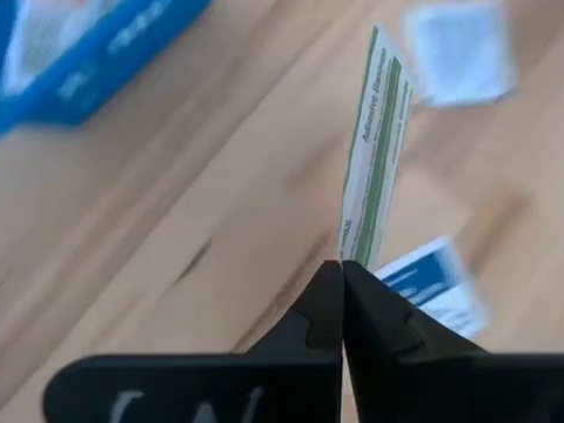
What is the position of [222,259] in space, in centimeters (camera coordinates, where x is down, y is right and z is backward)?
(2.1, -2.6, -16.9)

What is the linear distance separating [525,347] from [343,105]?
15.0 cm

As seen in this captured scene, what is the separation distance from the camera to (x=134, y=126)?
16.8 cm

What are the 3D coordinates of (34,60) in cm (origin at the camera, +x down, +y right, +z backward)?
(-5.8, -9.5, -15.3)

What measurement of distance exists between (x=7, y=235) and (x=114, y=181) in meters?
0.047

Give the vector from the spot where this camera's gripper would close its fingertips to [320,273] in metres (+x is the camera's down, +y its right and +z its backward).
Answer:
(-0.005, -0.008, 0.013)

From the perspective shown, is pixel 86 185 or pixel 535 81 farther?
pixel 535 81

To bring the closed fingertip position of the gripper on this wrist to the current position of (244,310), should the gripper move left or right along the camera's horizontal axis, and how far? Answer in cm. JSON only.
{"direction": "left", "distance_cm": 3.4}

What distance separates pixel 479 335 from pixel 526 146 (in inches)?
3.88

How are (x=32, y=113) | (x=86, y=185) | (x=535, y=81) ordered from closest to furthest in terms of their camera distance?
(x=32, y=113)
(x=86, y=185)
(x=535, y=81)

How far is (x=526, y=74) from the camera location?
18.7 cm

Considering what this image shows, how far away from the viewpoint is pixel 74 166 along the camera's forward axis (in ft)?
0.542

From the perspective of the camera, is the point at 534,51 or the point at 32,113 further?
the point at 534,51

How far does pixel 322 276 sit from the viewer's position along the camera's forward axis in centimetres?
9.2

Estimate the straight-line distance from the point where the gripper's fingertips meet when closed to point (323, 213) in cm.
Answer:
6.9

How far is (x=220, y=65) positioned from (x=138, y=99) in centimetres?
3.9

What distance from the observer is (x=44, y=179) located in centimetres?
16.4

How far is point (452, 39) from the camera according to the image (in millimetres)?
184

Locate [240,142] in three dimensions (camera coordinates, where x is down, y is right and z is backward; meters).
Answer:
(-0.031, -0.018, -0.172)

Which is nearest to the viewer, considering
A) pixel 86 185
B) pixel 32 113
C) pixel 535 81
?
pixel 32 113

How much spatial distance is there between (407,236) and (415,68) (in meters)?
0.082

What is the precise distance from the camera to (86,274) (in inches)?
6.44

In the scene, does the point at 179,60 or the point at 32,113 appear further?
the point at 179,60

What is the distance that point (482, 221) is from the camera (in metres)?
0.181

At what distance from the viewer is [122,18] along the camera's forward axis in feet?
0.391

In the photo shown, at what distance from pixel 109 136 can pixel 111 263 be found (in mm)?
54

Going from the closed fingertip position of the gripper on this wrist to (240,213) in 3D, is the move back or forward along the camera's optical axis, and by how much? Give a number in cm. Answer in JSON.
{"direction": "forward", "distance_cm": 6.2}
